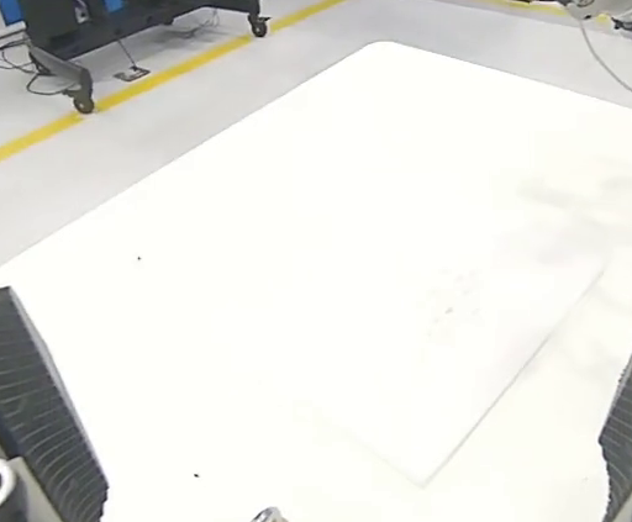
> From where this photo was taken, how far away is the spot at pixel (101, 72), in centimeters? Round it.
about 258 centimeters
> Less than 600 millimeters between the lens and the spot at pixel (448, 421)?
yes
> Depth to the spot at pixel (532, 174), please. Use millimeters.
about 639 millimeters
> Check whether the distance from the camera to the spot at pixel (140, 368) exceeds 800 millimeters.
no
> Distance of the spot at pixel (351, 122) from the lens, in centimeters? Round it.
about 73 centimeters
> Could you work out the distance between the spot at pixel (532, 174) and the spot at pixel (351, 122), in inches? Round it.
about 9 inches
